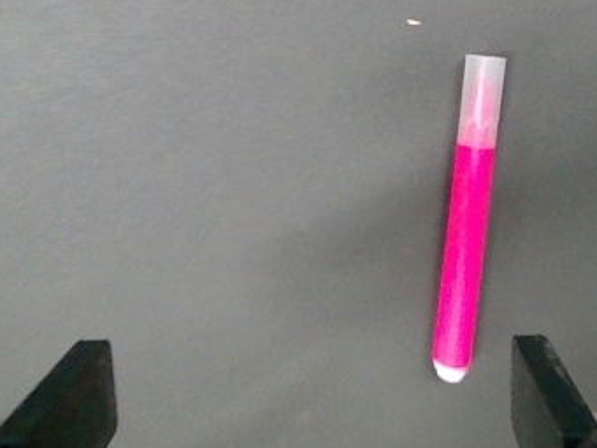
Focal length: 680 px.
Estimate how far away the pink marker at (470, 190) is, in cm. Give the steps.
Actual size ≈ 13.4 cm
Edges: (449, 382), (485, 57)
Size in the image = √((485 − 449)² + (382 − 57)²) = 327 px
Depth = focal length × actual size / size in the image = 680 × 13.4 / 327 = 27.9 cm
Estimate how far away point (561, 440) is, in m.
0.115
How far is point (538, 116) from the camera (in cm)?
27.8
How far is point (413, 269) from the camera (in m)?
0.285
